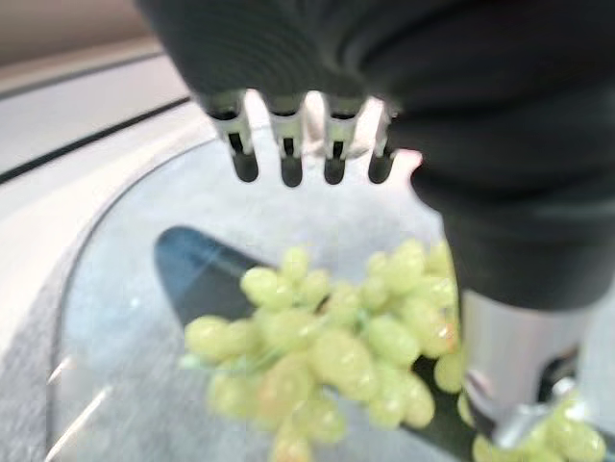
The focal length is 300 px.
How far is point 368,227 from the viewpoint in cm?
31.3

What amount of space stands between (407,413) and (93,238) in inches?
11.74

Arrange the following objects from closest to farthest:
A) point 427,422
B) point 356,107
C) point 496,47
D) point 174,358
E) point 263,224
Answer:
1. point 496,47
2. point 356,107
3. point 427,422
4. point 174,358
5. point 263,224

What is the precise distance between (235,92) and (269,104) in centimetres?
1.7

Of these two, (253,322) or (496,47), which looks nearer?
(496,47)

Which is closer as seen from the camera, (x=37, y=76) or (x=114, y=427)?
(x=114, y=427)

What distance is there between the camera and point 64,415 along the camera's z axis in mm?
169

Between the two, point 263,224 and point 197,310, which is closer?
point 197,310

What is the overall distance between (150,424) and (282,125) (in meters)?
0.187

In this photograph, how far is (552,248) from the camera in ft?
0.130

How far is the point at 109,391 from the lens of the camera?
7.24 inches

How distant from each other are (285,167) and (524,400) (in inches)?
5.37

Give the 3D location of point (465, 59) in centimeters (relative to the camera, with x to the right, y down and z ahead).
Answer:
(2.0, -2.5, 4.0)

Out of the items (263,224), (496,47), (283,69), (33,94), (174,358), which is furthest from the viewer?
(33,94)

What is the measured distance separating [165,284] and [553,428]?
0.277 m

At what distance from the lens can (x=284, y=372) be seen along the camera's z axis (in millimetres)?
147

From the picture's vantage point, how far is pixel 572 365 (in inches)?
2.39

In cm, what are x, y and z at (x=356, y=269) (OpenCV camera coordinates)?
(3.5, 2.1, 27.5)

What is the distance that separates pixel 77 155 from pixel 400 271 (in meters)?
1.299

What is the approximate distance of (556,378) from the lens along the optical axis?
6.1cm

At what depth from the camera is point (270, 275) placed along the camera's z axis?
0.192 metres

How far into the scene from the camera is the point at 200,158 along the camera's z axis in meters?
0.384

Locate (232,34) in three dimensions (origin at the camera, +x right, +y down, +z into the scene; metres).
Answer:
(-0.020, -0.048, 0.068)
